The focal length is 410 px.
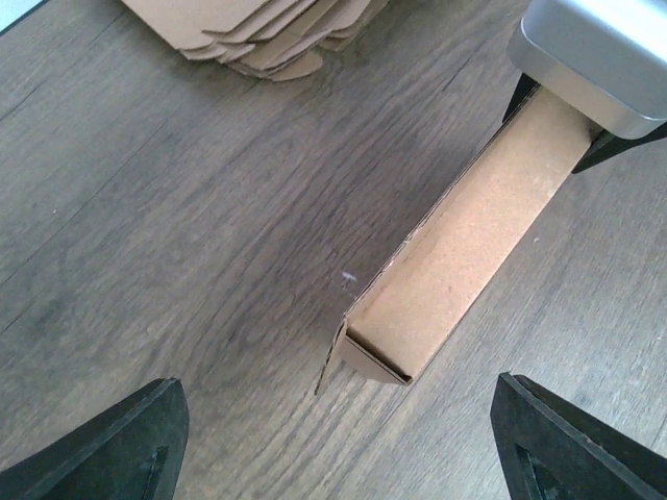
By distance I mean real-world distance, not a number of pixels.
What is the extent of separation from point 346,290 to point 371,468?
11.8 centimetres

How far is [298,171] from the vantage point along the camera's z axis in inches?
13.31

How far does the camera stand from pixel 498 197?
0.165 metres

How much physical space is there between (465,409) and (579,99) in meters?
0.220

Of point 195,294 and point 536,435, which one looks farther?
point 195,294

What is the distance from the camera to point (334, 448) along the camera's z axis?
263 millimetres

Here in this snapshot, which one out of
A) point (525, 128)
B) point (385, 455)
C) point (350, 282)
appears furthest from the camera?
point (350, 282)

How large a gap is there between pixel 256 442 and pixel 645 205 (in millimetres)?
335

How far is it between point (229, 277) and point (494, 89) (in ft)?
0.913

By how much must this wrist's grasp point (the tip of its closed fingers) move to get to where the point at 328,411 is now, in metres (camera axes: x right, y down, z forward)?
(-0.007, 0.071, 0.176)

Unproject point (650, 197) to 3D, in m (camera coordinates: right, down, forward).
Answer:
(0.244, -0.044, 0.314)

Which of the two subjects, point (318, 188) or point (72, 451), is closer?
point (72, 451)

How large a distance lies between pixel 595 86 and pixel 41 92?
0.463 meters

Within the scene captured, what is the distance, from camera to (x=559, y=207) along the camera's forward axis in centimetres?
31.5

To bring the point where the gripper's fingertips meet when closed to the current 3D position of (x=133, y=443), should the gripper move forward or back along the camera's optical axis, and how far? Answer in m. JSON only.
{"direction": "back", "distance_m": 0.024}

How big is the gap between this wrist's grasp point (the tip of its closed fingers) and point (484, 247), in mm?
93

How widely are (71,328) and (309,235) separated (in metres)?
0.189

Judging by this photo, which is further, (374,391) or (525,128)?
(374,391)

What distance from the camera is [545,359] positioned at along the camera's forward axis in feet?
0.904

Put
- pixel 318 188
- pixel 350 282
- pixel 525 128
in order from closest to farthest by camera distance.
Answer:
1. pixel 525 128
2. pixel 350 282
3. pixel 318 188

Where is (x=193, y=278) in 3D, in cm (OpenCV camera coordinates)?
(-10.9, 1.9, 30.9)

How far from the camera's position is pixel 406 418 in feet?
0.876

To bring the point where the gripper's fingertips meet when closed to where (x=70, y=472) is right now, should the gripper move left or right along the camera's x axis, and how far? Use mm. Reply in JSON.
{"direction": "left", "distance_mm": 38}

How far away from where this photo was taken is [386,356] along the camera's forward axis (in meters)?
0.147

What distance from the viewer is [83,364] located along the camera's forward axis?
0.290 metres

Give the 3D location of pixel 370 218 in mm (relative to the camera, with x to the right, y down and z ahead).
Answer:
(26, -28, 319)

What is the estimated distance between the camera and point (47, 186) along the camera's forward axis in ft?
1.134
